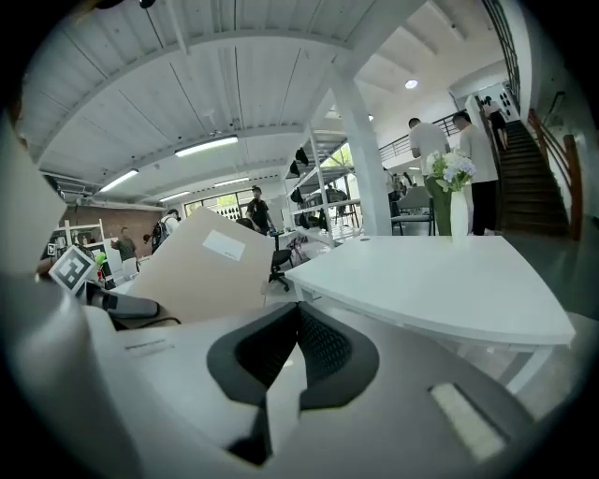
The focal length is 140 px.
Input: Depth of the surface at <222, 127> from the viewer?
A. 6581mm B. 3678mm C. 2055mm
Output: C
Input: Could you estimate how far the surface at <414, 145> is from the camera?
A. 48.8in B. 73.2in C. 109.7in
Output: A
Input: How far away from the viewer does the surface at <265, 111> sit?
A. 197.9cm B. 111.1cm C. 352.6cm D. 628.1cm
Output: A
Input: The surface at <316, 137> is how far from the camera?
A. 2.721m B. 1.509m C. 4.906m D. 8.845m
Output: B
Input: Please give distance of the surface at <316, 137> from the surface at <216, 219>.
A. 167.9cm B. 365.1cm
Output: A
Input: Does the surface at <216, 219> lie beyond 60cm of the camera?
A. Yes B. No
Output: B
